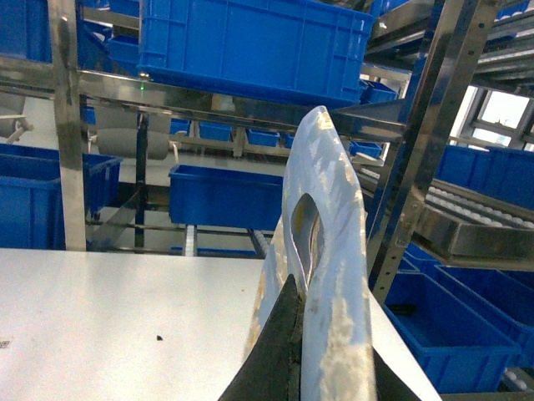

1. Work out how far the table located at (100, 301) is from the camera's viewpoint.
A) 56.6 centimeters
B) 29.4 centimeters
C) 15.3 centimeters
A
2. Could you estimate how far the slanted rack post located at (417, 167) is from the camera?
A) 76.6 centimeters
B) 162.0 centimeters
A
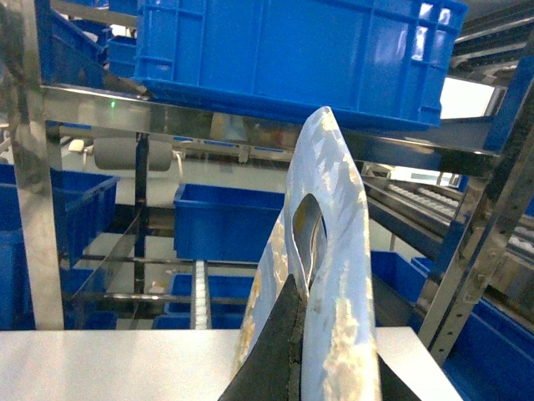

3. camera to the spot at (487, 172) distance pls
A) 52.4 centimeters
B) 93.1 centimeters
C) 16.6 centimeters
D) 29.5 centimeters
A
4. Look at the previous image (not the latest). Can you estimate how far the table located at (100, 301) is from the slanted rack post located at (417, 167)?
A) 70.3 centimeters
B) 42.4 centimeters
A
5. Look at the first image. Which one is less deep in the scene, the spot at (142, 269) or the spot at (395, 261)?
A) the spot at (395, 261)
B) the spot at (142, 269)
B
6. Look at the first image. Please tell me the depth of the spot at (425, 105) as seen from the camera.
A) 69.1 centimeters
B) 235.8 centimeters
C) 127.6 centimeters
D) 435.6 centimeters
A
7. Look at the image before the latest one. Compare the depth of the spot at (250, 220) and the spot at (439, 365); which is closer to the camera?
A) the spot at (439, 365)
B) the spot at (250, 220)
A
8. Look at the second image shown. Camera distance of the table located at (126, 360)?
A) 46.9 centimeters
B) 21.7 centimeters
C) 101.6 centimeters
A
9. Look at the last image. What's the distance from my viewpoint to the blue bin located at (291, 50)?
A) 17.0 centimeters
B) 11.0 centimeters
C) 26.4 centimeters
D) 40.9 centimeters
D
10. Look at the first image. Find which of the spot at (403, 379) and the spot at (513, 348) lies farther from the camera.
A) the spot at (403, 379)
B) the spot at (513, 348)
B
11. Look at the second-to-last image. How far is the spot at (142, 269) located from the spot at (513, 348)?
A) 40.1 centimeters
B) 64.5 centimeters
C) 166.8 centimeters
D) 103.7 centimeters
D
